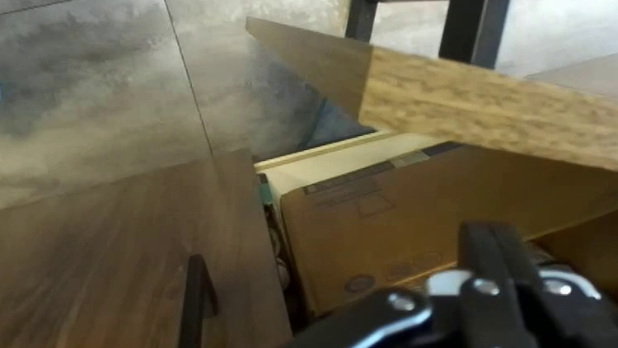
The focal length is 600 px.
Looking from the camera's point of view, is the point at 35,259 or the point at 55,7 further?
the point at 55,7

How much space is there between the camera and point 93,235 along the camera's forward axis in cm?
65.4

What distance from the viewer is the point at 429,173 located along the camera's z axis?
2.453ft

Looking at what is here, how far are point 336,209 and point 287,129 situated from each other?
0.30 meters

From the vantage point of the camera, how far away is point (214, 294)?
1.426 feet

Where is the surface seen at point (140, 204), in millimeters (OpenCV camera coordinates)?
(-193, 35, 724)

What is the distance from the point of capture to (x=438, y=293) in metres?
0.13

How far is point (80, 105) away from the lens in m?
0.93

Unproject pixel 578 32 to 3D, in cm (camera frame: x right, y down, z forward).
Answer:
(46.6, -24.5, 101.0)

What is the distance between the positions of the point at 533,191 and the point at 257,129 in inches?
19.02

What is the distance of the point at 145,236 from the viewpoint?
608 millimetres

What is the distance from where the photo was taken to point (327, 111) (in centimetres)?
98.4

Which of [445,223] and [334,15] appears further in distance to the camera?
[334,15]

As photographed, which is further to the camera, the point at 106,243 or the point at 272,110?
the point at 272,110

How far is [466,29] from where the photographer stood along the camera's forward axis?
0.677 ft

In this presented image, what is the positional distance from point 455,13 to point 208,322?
27.1cm

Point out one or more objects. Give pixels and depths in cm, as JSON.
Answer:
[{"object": "handle", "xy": [194, 325], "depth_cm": 33.3}, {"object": "cardboard box", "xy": [413, 217], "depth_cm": 63.5}]

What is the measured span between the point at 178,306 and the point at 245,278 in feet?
0.17
